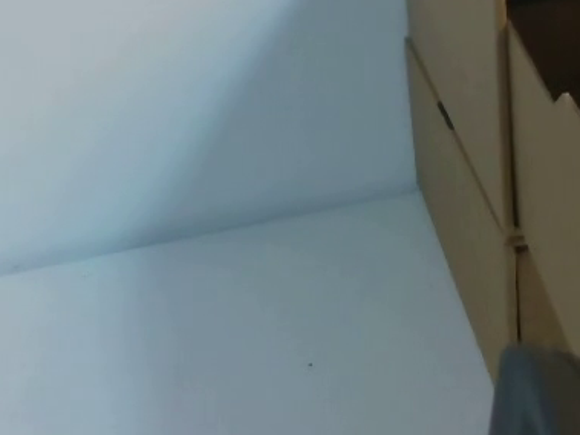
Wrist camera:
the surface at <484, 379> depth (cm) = 49.3
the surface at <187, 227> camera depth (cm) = 61.4
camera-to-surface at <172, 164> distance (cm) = 58.6
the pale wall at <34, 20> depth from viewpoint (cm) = 51.8
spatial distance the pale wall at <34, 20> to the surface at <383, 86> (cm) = 21.2
